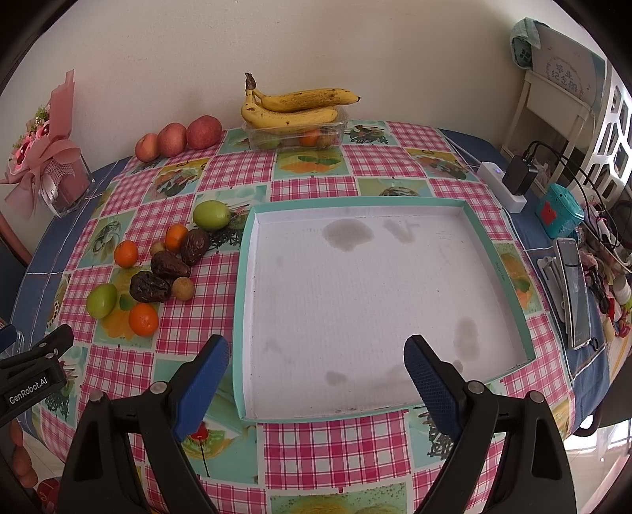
### Now determine: the spot at pixel (436,230) or the tray at (496,257), which is farther from the camera?
The spot at pixel (436,230).

### Is it the case that the spot at pixel (190,191) lies farther from the camera than the spot at pixel (310,210)?
Yes.

### Tell me which of the spot at pixel (177,91) and the spot at pixel (377,452) is more distant from the lens.
The spot at pixel (177,91).

### Is the spot at pixel (244,339) further away from the camera than the spot at pixel (271,216)?
No.

### Estimate the distance that separates the tray at (496,257) and the spot at pixel (310,210).
23.9 cm.

### how far away is the spot at pixel (377,452) from the spot at pixel (244,339)
15.7 cm.

